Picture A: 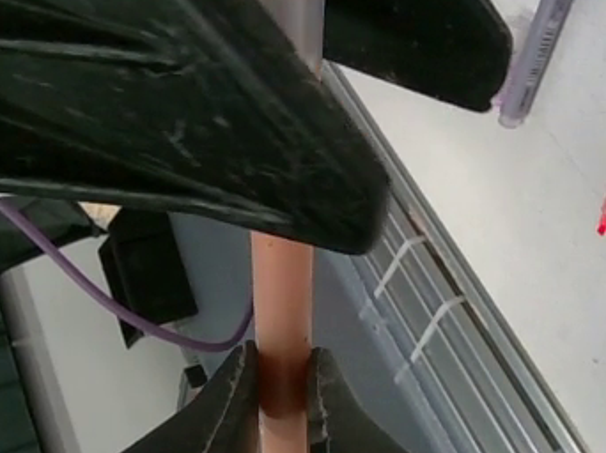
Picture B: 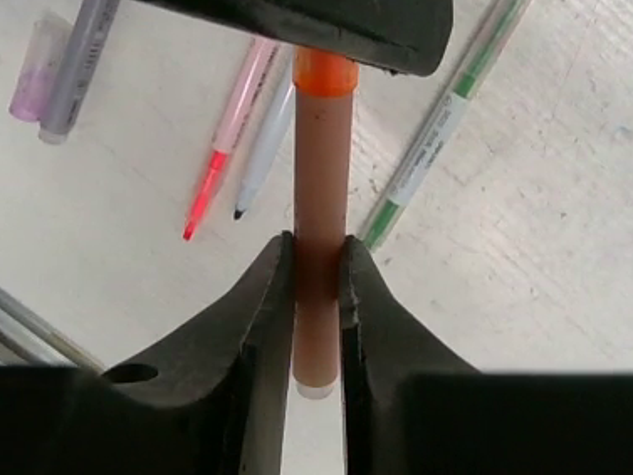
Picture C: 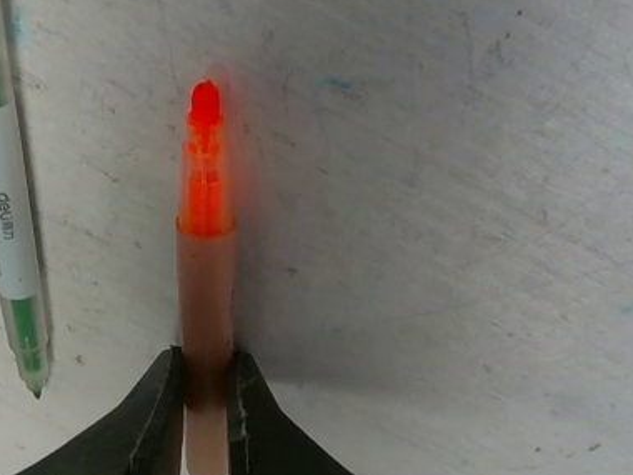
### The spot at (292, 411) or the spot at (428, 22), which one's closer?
The spot at (428, 22)

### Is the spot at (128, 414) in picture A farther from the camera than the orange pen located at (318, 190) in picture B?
Yes

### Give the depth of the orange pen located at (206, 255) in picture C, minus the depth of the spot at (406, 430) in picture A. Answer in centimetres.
-35.1 centimetres

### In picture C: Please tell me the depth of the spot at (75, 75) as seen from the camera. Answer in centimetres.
11.2 centimetres

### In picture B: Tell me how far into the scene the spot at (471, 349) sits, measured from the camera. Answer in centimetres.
28.5 centimetres

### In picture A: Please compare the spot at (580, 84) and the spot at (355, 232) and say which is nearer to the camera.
The spot at (355, 232)

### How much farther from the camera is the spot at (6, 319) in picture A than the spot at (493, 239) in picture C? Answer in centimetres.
234.9 centimetres

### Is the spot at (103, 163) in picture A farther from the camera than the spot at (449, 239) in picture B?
No

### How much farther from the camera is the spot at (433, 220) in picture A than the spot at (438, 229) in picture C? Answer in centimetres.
28.6 centimetres

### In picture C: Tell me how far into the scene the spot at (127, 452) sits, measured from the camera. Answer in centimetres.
8.5 centimetres

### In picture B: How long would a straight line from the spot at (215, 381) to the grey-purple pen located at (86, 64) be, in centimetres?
20.8 centimetres

